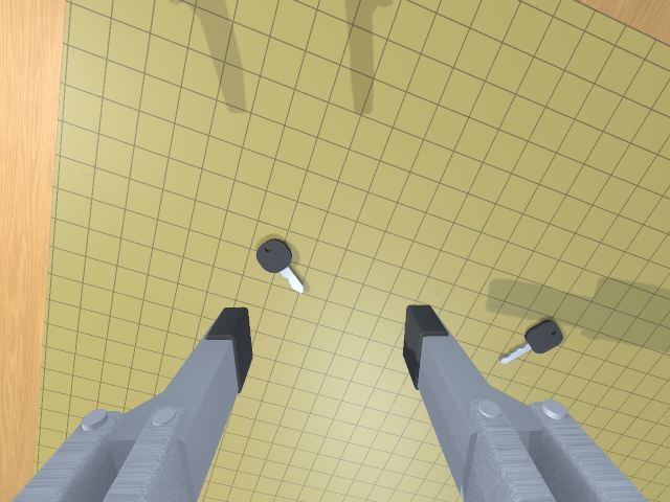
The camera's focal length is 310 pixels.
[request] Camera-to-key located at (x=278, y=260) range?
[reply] 21.2 cm
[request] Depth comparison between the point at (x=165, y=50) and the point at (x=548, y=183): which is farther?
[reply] The point at (x=548, y=183)
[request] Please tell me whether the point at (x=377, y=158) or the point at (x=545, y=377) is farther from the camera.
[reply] The point at (x=545, y=377)
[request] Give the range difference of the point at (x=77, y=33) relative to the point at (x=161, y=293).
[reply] -5.1 cm
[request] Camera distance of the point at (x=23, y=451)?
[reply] 110.6 cm
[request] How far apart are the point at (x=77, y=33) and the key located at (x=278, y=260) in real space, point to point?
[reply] 16.7 cm
